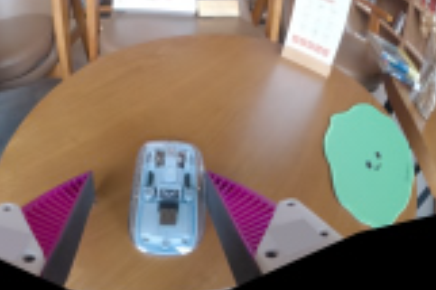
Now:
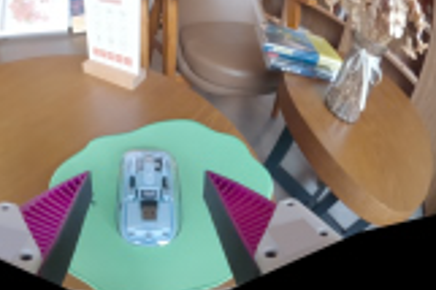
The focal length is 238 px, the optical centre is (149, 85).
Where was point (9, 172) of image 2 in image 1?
[284, 148]
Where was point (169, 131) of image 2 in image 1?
[363, 112]
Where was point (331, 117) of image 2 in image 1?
[418, 115]
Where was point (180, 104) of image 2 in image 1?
[357, 92]
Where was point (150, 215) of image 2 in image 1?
moved
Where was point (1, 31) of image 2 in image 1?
[119, 3]
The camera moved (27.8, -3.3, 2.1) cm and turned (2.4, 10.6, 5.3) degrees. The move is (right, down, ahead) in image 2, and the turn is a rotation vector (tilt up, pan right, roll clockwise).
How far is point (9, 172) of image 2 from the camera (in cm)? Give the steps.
In image 1: (284, 148)
Lens distortion: too large to triangulate
Depth ≈ 23.0 cm
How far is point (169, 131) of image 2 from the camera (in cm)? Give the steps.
In image 1: (363, 112)
Lens distortion: too large to triangulate
Depth ≈ 30.3 cm
